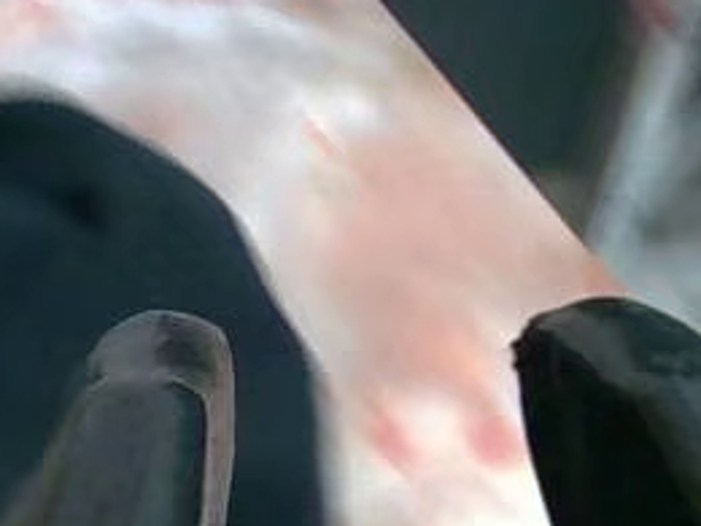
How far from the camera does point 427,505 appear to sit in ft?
0.716

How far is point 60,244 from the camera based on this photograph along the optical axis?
26.4 centimetres

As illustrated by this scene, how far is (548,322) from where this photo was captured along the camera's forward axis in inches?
3.88

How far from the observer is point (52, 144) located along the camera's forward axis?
0.301 metres

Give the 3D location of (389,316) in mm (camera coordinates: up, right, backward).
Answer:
(-13, 9, -265)

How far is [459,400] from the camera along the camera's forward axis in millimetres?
244

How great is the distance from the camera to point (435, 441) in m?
0.233

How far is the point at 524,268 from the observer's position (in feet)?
0.944

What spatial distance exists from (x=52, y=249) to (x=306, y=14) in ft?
0.631

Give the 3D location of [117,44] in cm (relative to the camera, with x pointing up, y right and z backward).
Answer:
(7.9, -8.5, -39.0)

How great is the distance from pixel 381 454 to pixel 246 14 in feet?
0.779

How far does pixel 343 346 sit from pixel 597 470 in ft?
0.574

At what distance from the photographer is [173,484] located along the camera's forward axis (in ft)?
0.215

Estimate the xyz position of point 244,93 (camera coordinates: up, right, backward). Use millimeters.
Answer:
(56, -36, -360)

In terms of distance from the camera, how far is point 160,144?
32.4 centimetres
